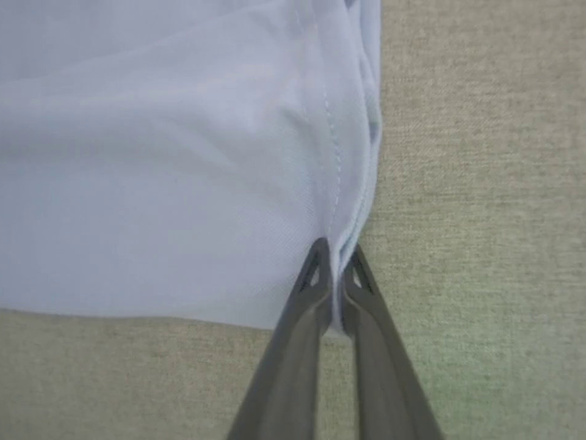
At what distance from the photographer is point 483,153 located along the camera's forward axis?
0.088 meters

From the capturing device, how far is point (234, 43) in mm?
109

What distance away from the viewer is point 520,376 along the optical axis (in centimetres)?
8.3

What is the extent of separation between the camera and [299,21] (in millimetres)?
102

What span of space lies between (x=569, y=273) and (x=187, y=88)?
13.7 centimetres

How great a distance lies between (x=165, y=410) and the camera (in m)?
0.117

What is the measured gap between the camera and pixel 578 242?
8.0 cm

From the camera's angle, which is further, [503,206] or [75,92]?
[75,92]

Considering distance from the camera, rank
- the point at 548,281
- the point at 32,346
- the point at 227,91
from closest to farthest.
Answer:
the point at 548,281
the point at 227,91
the point at 32,346

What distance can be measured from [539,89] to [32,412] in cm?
22.7

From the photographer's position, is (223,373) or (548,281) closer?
(548,281)

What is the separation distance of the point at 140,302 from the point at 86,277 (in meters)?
0.026

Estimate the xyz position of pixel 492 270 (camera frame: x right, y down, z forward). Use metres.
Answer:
(0.061, 0.015, 0.086)

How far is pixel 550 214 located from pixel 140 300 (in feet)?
0.472

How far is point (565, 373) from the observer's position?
81 mm

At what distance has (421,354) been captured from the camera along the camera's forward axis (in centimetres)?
9.1

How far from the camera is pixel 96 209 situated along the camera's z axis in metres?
0.126

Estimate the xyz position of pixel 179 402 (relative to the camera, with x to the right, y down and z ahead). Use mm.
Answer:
(-42, 68, 115)

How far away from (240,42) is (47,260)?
0.380 ft

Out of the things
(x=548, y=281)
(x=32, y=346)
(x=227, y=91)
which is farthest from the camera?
(x=32, y=346)

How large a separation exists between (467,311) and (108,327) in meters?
0.131

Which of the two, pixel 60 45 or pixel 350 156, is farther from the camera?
pixel 60 45

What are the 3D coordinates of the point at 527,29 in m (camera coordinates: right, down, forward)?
(0.075, -0.061, 0.087)
